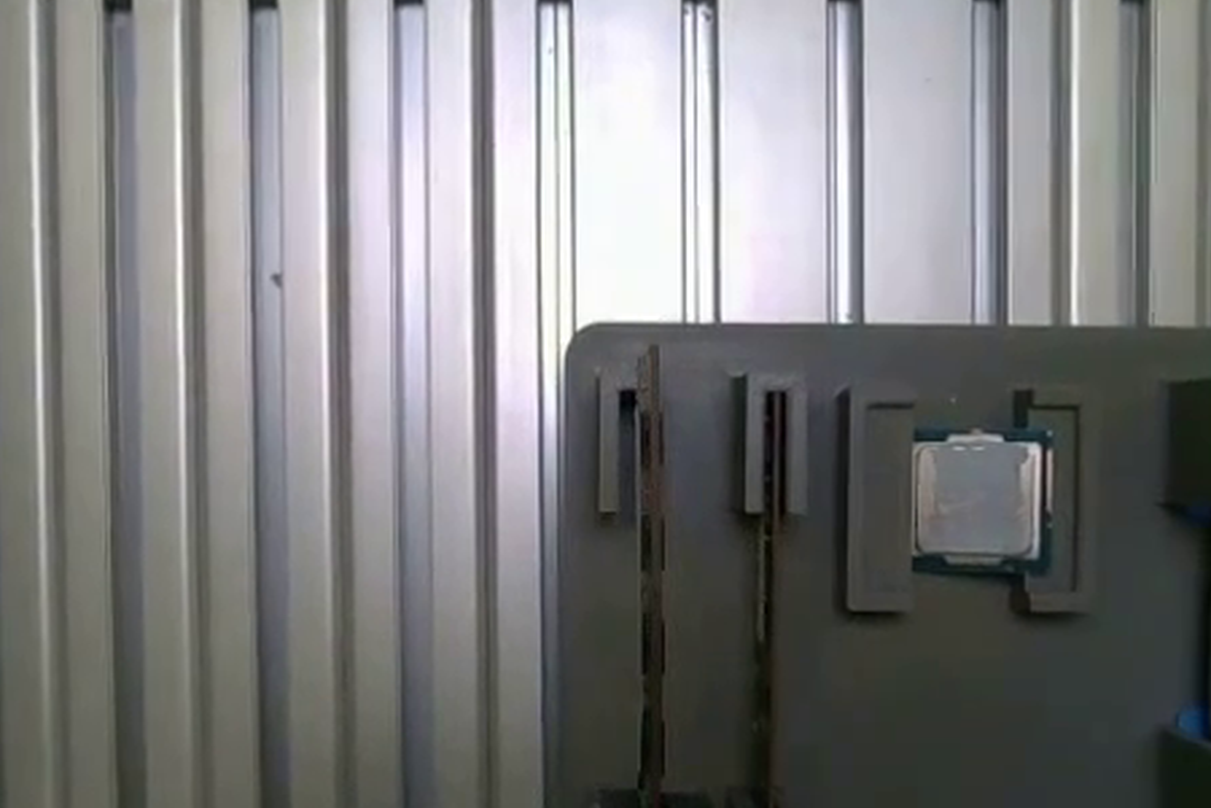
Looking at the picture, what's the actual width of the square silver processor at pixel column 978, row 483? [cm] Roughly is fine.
About 3 centimetres
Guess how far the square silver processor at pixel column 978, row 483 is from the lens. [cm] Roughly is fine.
About 27 centimetres
